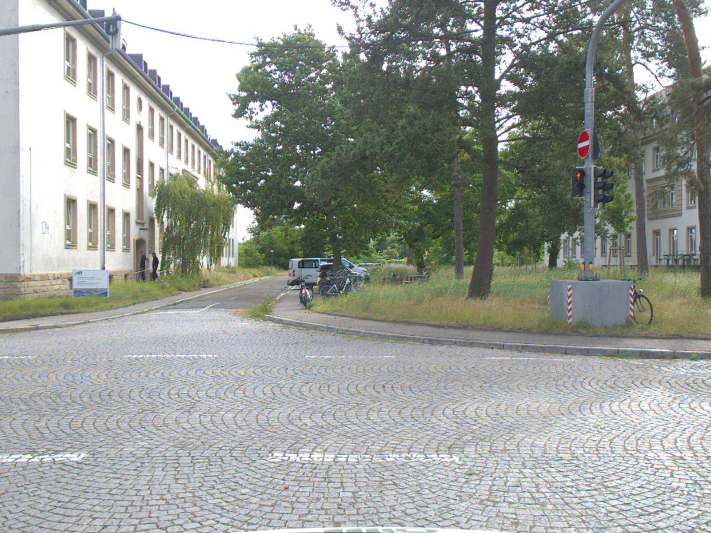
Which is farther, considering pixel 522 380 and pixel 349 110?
pixel 349 110

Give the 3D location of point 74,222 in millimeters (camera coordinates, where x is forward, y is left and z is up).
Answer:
(32075, 12644, 1905)

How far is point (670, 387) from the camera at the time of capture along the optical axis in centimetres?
877

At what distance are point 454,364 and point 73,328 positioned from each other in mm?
11312

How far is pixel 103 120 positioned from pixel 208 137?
39.7m

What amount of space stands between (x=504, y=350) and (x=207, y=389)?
6.79m

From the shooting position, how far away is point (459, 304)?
70.6 ft

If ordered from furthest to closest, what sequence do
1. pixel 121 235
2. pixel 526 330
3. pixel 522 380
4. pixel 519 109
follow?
pixel 121 235 → pixel 519 109 → pixel 526 330 → pixel 522 380

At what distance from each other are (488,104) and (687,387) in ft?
41.8

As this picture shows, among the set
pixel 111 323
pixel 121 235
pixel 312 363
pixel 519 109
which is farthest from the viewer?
pixel 121 235

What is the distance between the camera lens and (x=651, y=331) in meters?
14.7

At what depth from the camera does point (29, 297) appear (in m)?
26.7

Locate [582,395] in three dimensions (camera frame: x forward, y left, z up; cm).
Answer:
(829, -260, -141)

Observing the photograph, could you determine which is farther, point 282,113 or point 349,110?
point 282,113

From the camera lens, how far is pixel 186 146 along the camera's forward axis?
2306 inches

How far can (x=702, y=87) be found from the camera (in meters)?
18.0

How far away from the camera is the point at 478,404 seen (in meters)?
7.73

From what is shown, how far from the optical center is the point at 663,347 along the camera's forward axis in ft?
43.0

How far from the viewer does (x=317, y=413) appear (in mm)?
7386

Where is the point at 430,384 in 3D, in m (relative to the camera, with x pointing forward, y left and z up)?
(8.95, -0.94, -1.40)

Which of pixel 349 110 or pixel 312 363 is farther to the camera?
pixel 349 110

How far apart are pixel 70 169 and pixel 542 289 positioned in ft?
68.1

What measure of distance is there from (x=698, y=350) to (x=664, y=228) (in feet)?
173
